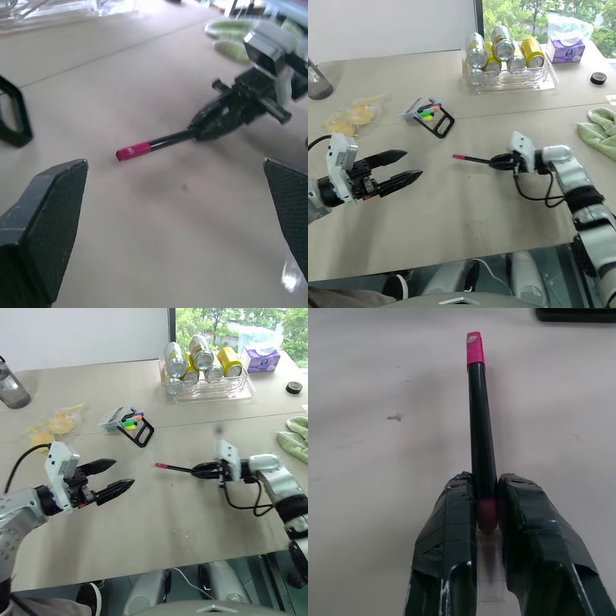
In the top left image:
200 millimetres: is the surface at (298, 244) farther than that from the camera? True or false?
false
camera to the surface at (85, 18) distance pls
I need it in mm.
475
Which one is closer up, the barrel located at (161, 141) or the surface at (283, 176)?
surface at (283, 176)
Would you say the surface at (68, 187) sits under 30 millimetres away from the camera? True or false?
false
Roughly how far is the surface at (298, 244) from the barrel located at (161, 141) in the actual scene in mm?
187
the surface at (22, 219) or the surface at (128, 183) nearer to camera
surface at (22, 219)
Distance of the surface at (61, 211) from the lens in mm?
73
How long would a straight line from the surface at (68, 187) to the surface at (22, 219) be in mm?
21
